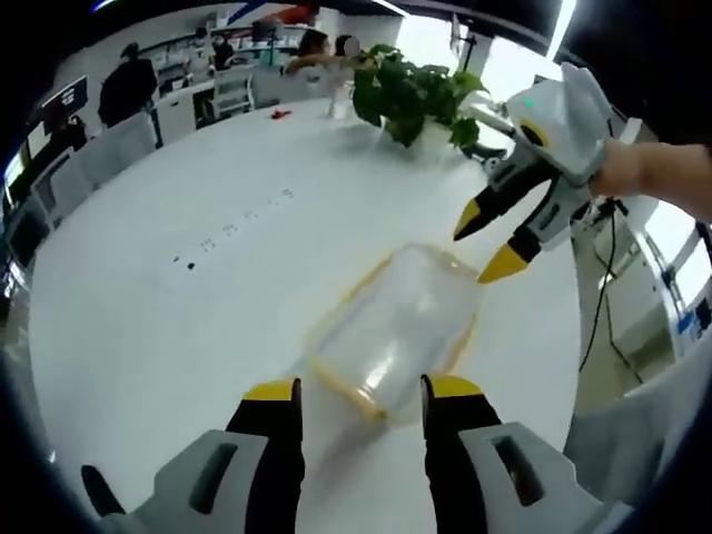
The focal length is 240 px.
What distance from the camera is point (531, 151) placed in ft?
0.515

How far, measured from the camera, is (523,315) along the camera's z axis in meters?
0.302

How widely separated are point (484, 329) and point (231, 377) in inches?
12.10

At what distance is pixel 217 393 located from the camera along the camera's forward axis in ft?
0.588

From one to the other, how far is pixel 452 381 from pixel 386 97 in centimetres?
55.3

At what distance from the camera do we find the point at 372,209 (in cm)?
39.1

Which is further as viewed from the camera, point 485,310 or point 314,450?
point 485,310

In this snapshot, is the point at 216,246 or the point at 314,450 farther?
the point at 216,246

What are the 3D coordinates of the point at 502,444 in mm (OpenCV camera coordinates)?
(42, 53, 46)

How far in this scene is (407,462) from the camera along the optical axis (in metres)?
0.169

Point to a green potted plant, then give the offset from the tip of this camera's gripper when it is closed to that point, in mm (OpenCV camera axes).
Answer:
(417,95), offset (121, -416, 269)

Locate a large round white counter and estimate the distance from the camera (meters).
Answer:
(167,322), 0.207 meters

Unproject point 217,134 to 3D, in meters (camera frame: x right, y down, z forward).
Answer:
(-0.450, -0.416, 0.548)

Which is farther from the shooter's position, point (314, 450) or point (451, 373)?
point (451, 373)

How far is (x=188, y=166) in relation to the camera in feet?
1.364

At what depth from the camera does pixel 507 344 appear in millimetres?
267

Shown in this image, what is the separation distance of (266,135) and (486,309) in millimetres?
668

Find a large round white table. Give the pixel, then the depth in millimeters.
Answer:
(221, 278), 261 millimeters

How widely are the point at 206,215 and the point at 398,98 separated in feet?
1.502

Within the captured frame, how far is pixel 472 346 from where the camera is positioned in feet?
0.855
